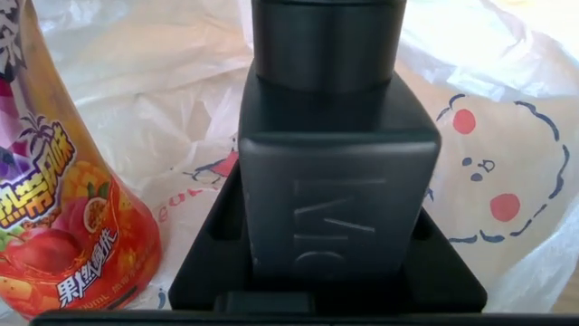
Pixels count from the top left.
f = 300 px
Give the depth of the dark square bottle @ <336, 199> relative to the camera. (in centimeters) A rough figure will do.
6
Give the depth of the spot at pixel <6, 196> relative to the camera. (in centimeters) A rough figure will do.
10
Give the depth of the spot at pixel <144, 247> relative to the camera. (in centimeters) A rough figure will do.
14
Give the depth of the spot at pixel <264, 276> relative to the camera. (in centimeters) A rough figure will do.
7
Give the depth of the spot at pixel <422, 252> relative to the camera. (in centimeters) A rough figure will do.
8
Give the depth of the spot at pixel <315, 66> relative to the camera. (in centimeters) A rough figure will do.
6
